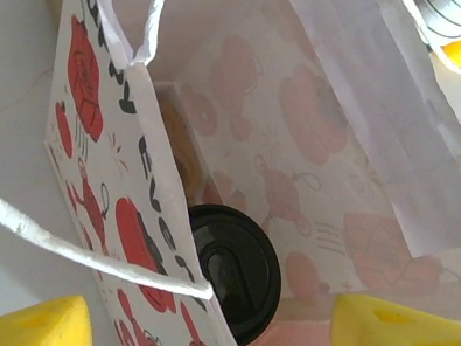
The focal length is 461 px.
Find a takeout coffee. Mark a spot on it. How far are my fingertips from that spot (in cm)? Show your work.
Where the fingertips would meet: pixel (210, 318), depth ~ 9.4 cm
Takeout coffee: pixel (237, 271), depth ~ 29.0 cm
Ahead = object depth - fingertip depth = 29.0 - 9.4 = 19.6 cm
Right of the fingertips ~ 2.0 cm
Down from the fingertips ~ 4.3 cm
Total distance = sqrt(ahead**2 + right**2 + down**2) = sqrt(19.6**2 + 2.0**2 + 4.3**2) = 20.2 cm
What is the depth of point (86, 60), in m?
0.195
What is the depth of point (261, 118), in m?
0.304
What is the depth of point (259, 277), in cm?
29.1
